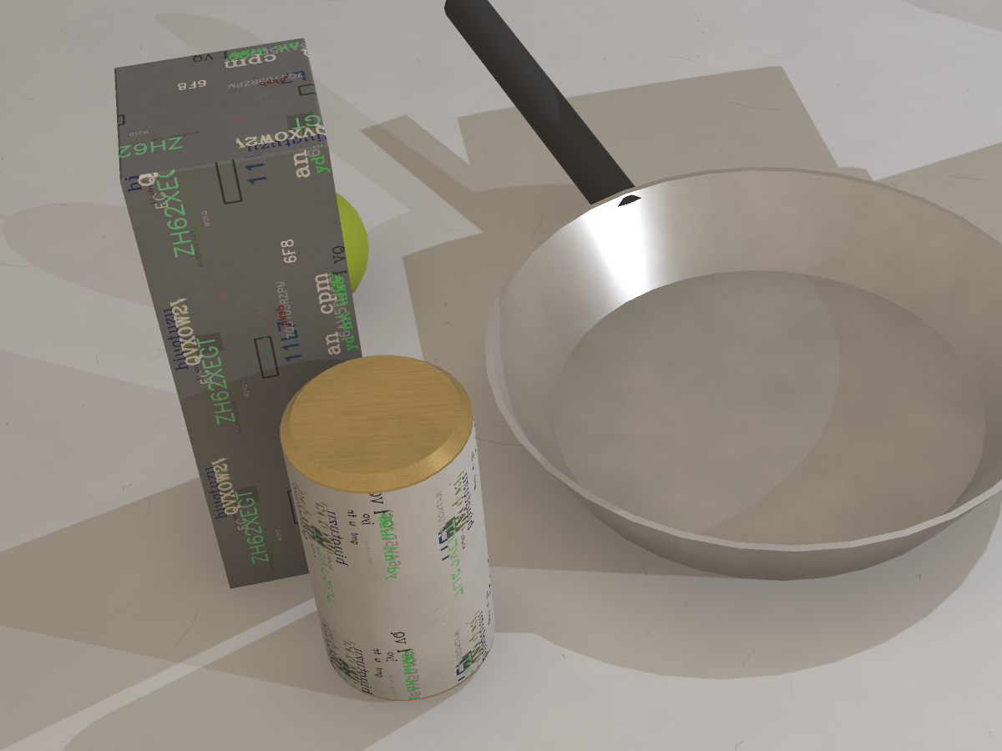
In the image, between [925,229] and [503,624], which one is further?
[925,229]

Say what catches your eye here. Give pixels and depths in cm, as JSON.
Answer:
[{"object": "can", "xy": [392, 523], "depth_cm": 54.3}]

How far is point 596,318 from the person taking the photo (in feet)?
2.491

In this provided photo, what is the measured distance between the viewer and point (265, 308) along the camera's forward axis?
56.7cm

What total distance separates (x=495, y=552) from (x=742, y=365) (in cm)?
15.0

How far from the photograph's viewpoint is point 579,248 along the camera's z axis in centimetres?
75.3

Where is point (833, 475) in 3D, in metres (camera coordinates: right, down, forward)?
(0.138, 0.041, 0.679)

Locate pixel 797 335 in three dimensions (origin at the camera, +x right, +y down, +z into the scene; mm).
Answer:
(135, -18, 744)

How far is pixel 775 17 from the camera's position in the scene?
95.5 centimetres

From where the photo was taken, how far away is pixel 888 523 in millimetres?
658

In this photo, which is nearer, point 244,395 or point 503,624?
point 244,395

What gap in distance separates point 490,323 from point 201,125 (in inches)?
7.69

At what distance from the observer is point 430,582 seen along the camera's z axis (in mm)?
568

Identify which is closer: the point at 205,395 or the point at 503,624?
the point at 205,395

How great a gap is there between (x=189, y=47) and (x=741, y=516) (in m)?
0.488

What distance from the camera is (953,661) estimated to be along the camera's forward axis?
61.1 cm

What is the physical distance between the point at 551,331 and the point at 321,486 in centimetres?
22.4

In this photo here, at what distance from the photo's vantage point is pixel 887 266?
0.757 m
